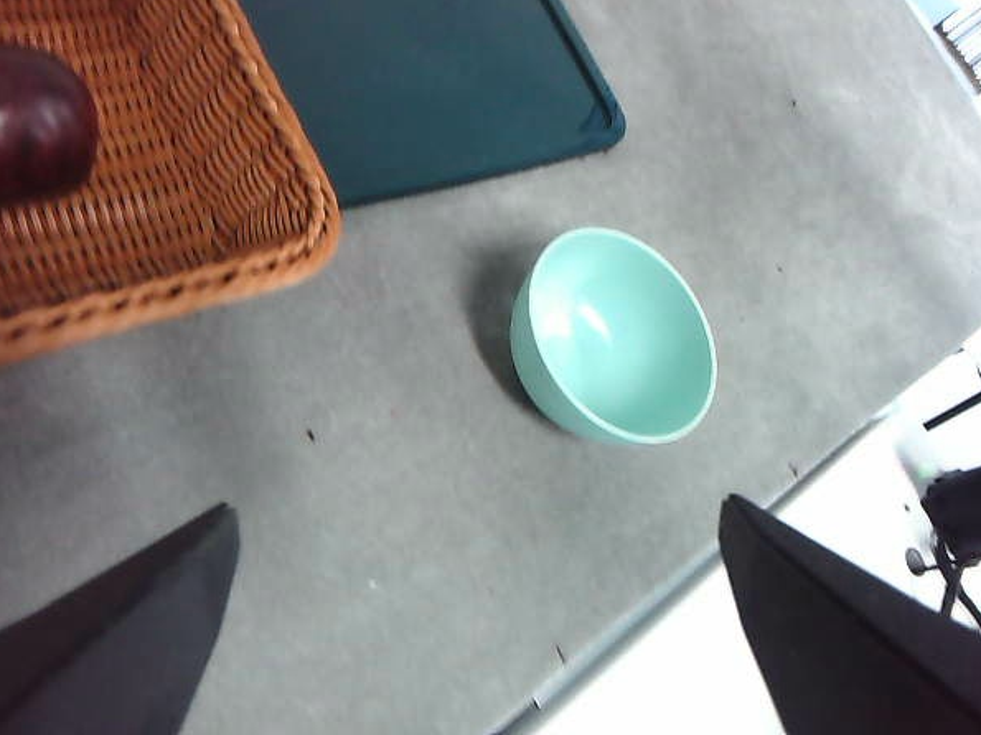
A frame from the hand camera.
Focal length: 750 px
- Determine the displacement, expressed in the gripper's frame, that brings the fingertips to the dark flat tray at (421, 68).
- left: 3.9cm / up: 6.7cm / forward: 39.1cm
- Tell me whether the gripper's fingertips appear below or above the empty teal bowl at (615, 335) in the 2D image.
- below
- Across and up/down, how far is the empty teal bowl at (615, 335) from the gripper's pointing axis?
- right: 7.9cm / down: 8.3cm
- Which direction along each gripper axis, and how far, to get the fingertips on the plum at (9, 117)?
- left: 16.9cm / up: 5.2cm / forward: 17.3cm
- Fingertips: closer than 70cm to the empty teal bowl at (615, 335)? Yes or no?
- yes
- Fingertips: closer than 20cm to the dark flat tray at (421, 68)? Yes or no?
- no
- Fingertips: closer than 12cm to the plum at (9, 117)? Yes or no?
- no
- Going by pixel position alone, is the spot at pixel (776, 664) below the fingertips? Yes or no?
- yes
